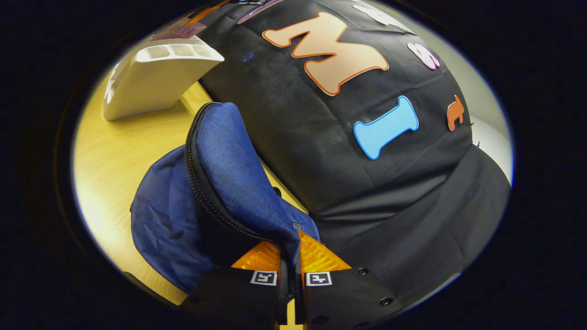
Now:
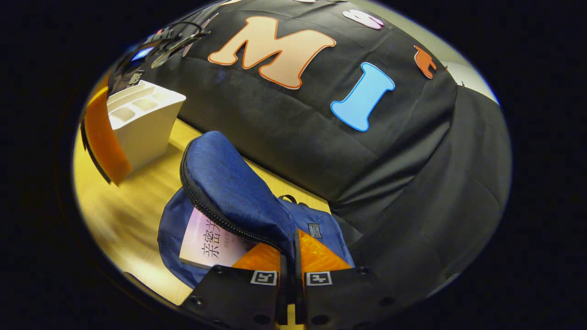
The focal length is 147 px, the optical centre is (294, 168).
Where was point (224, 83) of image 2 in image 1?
[264, 61]
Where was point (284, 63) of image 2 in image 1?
[332, 67]
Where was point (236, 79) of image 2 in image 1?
[278, 62]
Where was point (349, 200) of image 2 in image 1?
[329, 217]
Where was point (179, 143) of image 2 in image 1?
[188, 103]
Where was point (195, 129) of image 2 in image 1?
[208, 95]
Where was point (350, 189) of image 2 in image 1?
[334, 208]
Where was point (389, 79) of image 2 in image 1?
[416, 120]
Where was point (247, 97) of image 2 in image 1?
[280, 85]
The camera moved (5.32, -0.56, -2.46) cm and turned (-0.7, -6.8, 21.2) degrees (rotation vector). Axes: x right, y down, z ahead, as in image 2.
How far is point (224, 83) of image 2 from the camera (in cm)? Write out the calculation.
Match in image 1: (264, 61)
Lens distortion: too large to triangulate
Depth ≈ 40.2 cm
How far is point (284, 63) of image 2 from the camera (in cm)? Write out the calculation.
Match in image 1: (332, 67)
Lens distortion: too large to triangulate
Depth ≈ 36.6 cm
